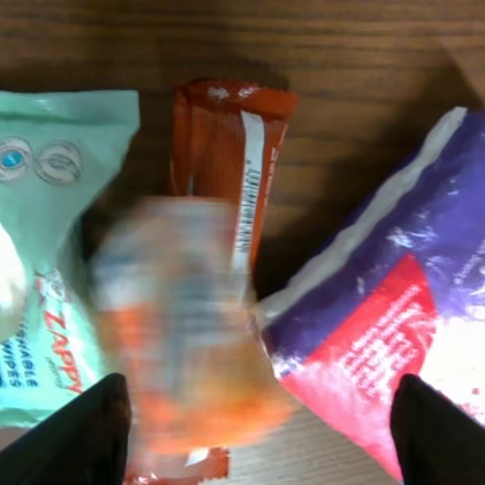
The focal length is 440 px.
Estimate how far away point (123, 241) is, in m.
0.136
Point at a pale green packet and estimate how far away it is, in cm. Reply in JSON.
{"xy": [15, 155], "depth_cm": 13.1}
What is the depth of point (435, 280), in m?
0.148
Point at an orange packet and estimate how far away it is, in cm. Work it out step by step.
Position in the image: (231, 113)
Edges: (171, 156), (270, 183)
Size in pixels = √((270 − 171)² + (183 − 156)²) = 103 px
Real size ≈ 4.0 cm
Distance = focal length × real size ÷ size in pixels = 440 × 4.0 ÷ 103 = 17.1 cm
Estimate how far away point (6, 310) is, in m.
0.141
